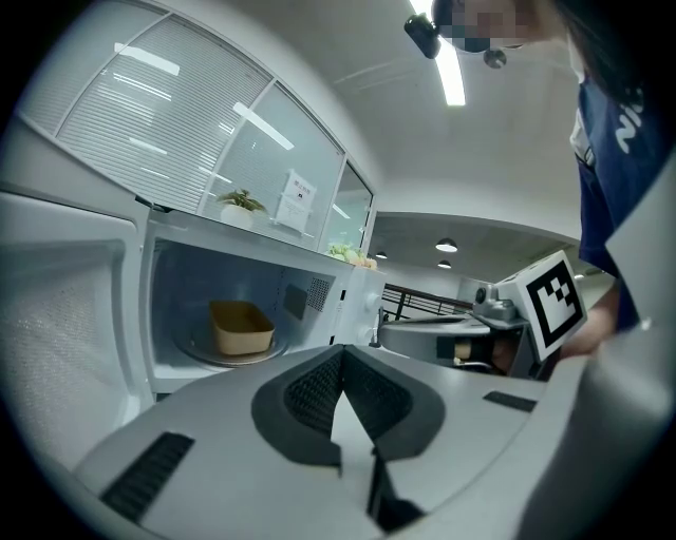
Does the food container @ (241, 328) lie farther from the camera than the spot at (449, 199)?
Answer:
no
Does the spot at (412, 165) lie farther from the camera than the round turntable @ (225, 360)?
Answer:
yes
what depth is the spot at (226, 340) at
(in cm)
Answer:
about 21.1 cm
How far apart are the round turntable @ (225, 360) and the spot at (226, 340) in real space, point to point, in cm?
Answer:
about 3.3 cm
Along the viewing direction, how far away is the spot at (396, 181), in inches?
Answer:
about 95.1 in
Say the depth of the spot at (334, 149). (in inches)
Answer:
about 59.4 in
